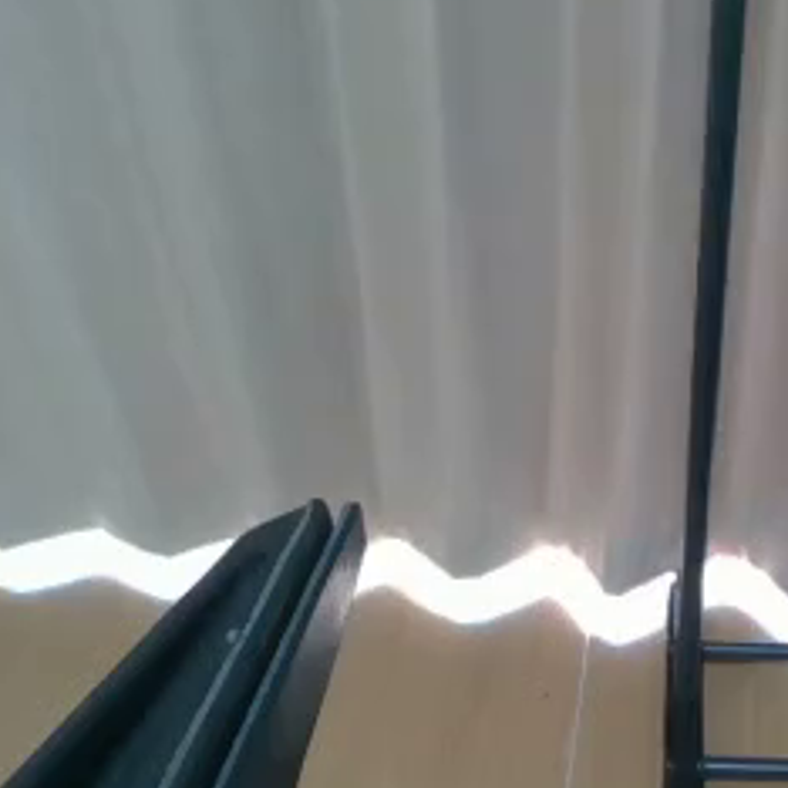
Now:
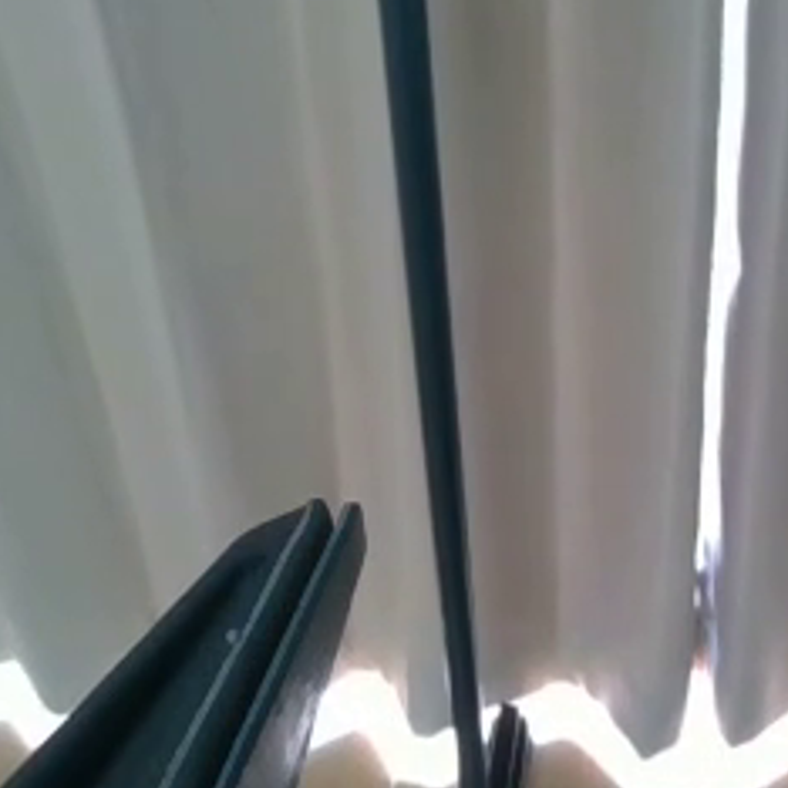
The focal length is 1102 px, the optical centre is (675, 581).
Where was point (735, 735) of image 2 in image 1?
out of view
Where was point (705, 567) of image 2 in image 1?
out of view
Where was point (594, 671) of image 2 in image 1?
[758, 545]
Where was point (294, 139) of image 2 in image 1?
[568, 65]
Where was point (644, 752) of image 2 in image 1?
out of view
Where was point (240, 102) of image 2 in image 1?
[530, 33]
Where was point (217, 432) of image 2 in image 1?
[469, 318]
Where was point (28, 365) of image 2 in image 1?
[312, 262]
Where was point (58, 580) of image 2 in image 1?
[308, 457]
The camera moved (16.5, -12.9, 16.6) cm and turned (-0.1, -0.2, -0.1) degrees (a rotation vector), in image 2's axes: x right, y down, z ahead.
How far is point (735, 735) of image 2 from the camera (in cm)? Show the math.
In image 1: out of view, so can't triangulate
Depth by eye ~ 100.3 cm
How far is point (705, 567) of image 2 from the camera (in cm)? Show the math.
In image 1: out of view, so can't triangulate
Depth by eye ~ 91.6 cm
